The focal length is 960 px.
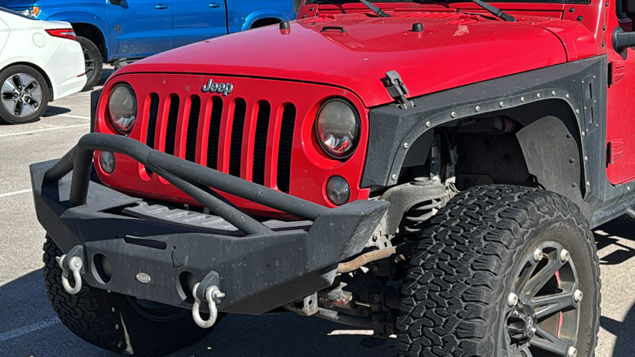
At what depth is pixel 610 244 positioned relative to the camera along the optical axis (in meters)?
5.97

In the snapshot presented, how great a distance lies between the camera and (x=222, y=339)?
471 cm

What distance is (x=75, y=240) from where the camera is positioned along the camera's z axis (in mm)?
3419

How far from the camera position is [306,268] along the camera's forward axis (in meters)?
2.89

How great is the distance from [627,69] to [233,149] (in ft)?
5.96

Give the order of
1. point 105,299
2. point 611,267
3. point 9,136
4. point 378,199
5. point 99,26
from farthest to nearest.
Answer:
1. point 99,26
2. point 9,136
3. point 611,267
4. point 105,299
5. point 378,199

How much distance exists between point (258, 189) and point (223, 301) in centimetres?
36

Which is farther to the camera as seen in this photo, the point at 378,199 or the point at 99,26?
the point at 99,26

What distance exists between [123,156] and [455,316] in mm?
1446

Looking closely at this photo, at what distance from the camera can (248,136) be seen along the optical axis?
3.28 metres

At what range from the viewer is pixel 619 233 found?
6234mm

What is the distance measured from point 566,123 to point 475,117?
0.50 metres

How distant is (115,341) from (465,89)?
1917 mm

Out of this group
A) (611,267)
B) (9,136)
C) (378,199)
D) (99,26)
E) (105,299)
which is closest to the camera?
(378,199)

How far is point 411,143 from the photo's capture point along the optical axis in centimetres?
304

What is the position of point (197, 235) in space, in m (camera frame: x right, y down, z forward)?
(-0.36, 0.17, 3.02)

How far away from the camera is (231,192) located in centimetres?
299

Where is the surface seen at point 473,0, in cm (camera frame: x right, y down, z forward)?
(68, -78, 413)

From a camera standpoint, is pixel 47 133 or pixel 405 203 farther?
pixel 47 133

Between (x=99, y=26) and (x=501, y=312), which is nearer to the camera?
(x=501, y=312)

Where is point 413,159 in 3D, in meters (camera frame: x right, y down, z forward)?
(0.34, -0.07, 3.40)

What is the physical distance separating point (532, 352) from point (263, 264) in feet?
3.79

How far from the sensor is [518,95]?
330cm
